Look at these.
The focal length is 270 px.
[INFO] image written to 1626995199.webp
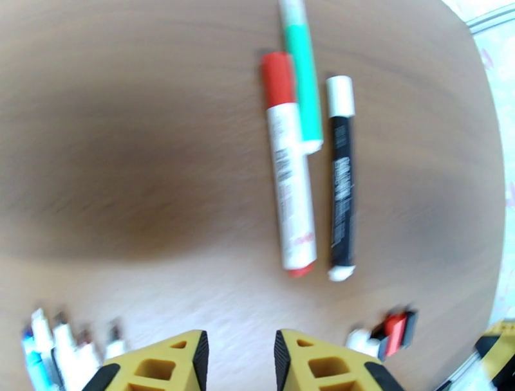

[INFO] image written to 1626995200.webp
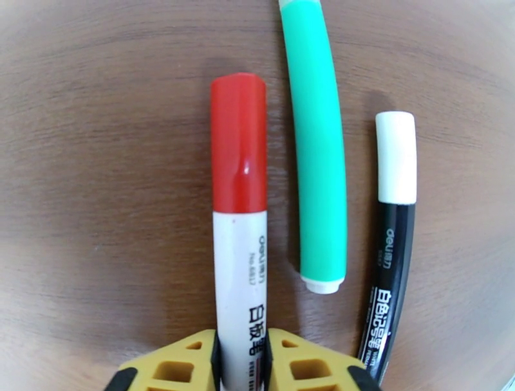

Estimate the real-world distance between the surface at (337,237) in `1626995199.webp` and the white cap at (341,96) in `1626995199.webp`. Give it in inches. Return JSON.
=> {"value_in": 3.9}
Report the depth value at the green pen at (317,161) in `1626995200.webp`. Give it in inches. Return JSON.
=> {"value_in": 2.9}
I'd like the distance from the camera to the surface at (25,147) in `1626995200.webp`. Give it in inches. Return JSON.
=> {"value_in": 2.9}
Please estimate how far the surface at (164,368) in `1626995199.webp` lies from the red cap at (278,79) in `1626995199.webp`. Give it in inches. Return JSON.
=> {"value_in": 6.4}
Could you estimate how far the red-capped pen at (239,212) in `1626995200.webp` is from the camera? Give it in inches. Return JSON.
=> {"value_in": 2.8}
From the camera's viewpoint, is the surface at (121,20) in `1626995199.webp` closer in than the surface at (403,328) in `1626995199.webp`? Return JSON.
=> {"value": true}
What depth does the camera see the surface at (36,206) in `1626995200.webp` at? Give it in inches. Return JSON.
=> {"value_in": 3.0}
